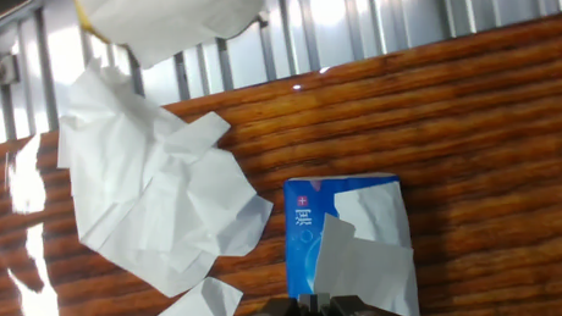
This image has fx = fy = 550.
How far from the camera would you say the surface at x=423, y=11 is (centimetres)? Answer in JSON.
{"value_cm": 47.6}

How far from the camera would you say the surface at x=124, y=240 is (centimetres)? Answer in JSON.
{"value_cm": 49.2}

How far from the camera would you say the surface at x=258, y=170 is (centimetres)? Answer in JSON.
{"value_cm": 48.7}

